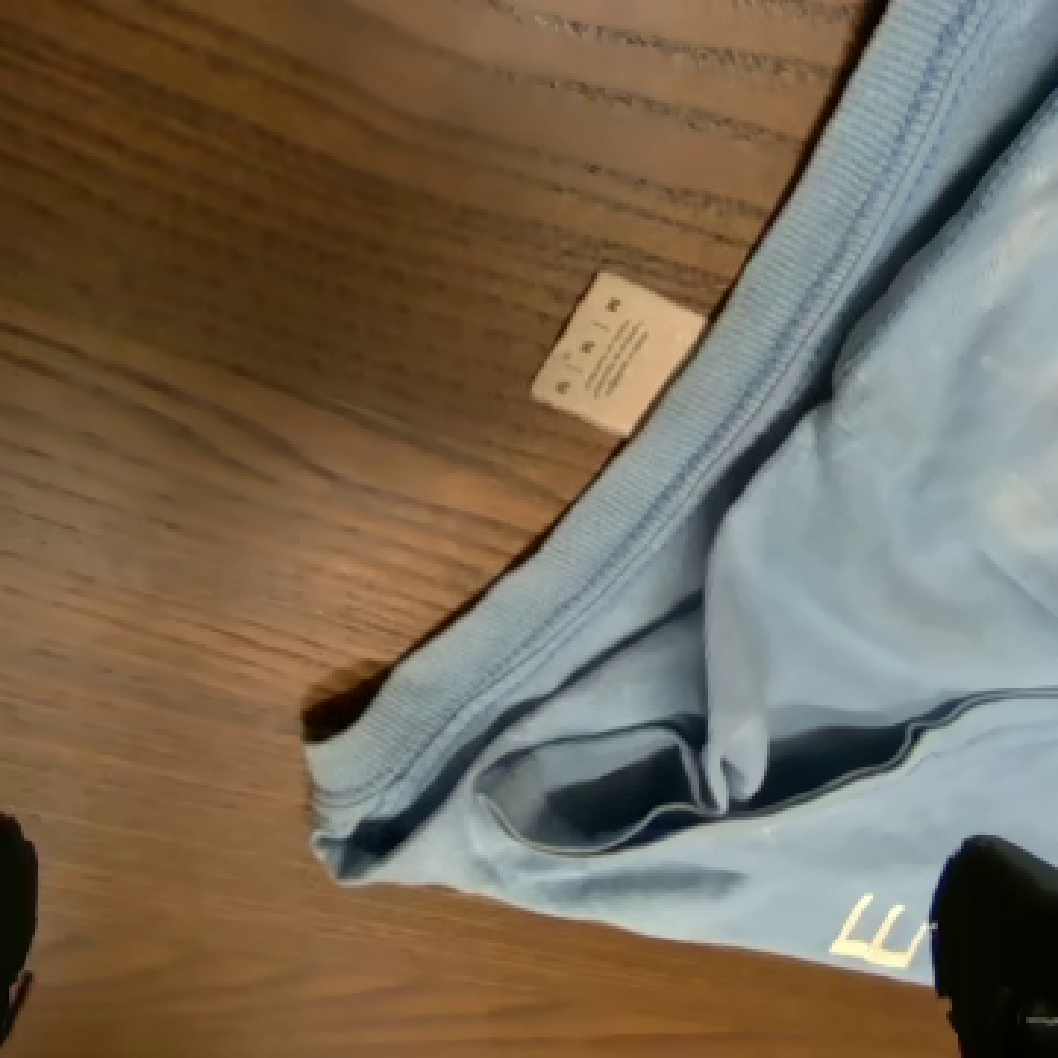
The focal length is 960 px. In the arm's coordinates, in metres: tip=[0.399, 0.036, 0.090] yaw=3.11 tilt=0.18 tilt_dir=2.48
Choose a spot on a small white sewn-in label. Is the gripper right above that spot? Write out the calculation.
Small white sewn-in label: at (636, 333)
Spot straight below the gripper: (409, 433)
Offset right in the picture ≈ 0.041 m
Offset up in the picture ≈ 0.017 m
Picture right, in the arm's axes = (cos(yaw), sin(yaw)) = (cos(3.11), sin(3.11)) = (-1.000, 0.032)
Picture up, in the arm's axes = (-sin(yaw), cos(yaw)) = (-0.032, -1.000)
Move = offset right × picture right + offset up × picture up = 0.041 × (-1.000, 0.032) + 0.017 × (-0.032, -1.000) = (-0.042, -0.016) m
Target = tip + move = (0.399, 0.036) + (-0.042, -0.016) = (0.357, 0.020) m
Length of the move = √((-0.042)² + (-0.016)²) = 0.045 m
Lined up (within 0.02 m)? 0.045 ≥ 0.02, so no
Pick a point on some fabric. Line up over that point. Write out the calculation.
Fabric: at (1012, 483)
Spot straight below the gripper: (409, 433)
Offset right in the picture ≈ 0.119 m
Offset up in the picture ≈ -0.013 m
Picture right, in the arm's axes = (cos(yaw), sin(yaw)) = (cos(3.11), sin(3.11)) = (-1.000, 0.032)
Picture up, in the arm's axes = (-sin(yaw), cos(yaw)) = (-0.032, -1.000)
Move = offset right × picture right + offset up × picture up = 0.119 × (-1.000, 0.032) + (-0.013) × (-0.032, -1.000) = (-0.119, 0.017) m
Target = tip + move = (0.399, 0.036) + (-0.119, 0.017) = (0.280, 0.053) m
Length of the move = √((-0.119)² + 0.017²) = 0.120 m
Lined up before moving (within 0.02 m)? 0.120 ≥ 0.02, so no
